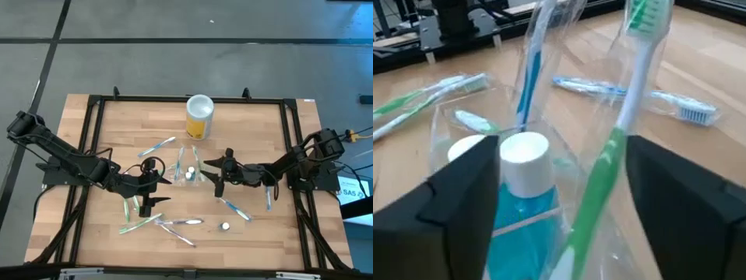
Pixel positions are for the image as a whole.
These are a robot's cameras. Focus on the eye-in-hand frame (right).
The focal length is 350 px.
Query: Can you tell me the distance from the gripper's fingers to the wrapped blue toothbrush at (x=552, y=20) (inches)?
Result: 3.6in
